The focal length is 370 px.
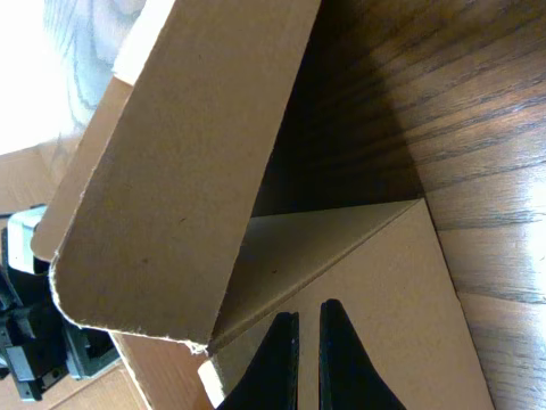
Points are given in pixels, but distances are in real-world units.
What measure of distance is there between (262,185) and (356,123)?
8.5 centimetres

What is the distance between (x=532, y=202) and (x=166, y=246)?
0.11 meters

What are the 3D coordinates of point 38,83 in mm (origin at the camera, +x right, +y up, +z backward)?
(-374, 194, -606)

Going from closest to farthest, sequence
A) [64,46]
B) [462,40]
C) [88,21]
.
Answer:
[462,40] < [88,21] < [64,46]

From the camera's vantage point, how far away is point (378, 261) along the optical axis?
0.13 meters

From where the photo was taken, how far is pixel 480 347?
0.484 feet

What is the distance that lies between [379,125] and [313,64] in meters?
0.04

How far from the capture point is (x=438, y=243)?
5.61 inches

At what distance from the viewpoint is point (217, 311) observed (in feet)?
0.32

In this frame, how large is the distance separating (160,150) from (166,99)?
0.01m

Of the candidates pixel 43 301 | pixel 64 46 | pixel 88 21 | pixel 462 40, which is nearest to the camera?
pixel 462 40

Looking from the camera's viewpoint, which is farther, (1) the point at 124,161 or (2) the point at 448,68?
(2) the point at 448,68

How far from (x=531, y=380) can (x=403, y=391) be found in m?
0.05

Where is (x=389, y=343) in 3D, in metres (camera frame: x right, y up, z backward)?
(0.041, -0.048, -0.126)

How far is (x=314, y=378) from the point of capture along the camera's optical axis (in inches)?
4.31

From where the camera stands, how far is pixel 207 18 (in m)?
0.10

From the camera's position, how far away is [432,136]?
0.13 metres

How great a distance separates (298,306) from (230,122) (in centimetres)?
5.6

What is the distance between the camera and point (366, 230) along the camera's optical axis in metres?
0.13

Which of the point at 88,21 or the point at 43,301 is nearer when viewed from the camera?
the point at 43,301

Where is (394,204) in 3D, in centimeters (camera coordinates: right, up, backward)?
(4.9, 0.0, -14.8)

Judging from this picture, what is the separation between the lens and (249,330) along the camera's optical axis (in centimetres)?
10.1

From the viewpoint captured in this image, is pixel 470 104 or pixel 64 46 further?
pixel 64 46
